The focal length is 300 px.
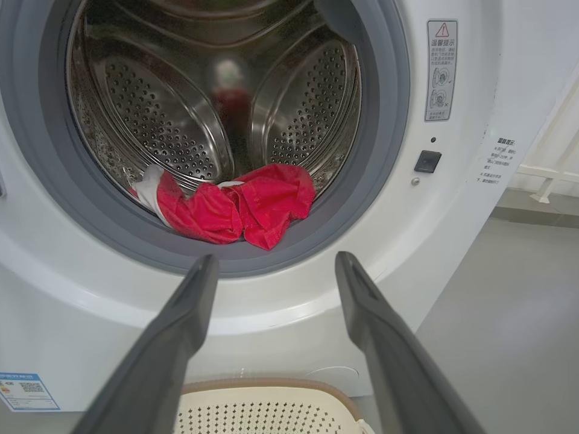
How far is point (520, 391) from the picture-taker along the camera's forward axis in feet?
2.106

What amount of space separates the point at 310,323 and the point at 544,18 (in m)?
0.391

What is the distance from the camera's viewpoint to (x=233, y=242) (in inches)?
15.29

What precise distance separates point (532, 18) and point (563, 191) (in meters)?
1.975

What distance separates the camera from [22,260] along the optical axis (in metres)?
0.289

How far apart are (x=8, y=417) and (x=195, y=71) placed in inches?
26.78

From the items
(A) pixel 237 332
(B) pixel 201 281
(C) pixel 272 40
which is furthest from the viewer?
(C) pixel 272 40

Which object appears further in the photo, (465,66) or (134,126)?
(134,126)

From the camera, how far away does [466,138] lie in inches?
11.70

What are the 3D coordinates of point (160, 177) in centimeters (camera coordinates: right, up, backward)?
(-17.8, 5.4, -40.7)

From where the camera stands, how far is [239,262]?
34.5 cm

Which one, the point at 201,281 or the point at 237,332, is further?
the point at 237,332

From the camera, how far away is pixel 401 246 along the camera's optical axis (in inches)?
14.06

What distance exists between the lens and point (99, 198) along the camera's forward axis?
304mm

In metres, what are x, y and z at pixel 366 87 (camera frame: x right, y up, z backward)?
(0.073, 0.123, -0.285)

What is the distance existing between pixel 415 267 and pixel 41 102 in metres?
0.413

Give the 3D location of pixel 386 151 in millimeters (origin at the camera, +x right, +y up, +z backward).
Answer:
(97, 65, -298)

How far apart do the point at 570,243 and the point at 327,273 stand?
5.372 ft

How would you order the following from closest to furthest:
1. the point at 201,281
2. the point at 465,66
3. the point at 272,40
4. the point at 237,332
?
1. the point at 201,281
2. the point at 465,66
3. the point at 237,332
4. the point at 272,40

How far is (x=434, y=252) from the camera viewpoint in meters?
0.358

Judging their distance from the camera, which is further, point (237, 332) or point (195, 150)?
point (195, 150)

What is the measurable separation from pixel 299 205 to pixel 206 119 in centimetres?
34.3

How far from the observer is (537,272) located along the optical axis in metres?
1.102
